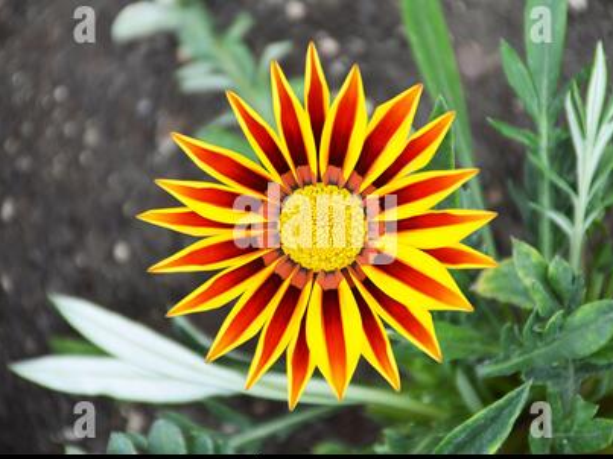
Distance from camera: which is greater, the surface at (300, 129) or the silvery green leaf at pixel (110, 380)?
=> the silvery green leaf at pixel (110, 380)
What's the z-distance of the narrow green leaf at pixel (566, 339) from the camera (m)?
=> roughly 0.308 meters
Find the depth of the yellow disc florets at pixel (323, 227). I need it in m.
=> roughly 0.304 meters
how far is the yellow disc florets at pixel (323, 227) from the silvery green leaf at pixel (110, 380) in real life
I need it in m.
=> roughly 0.083 meters
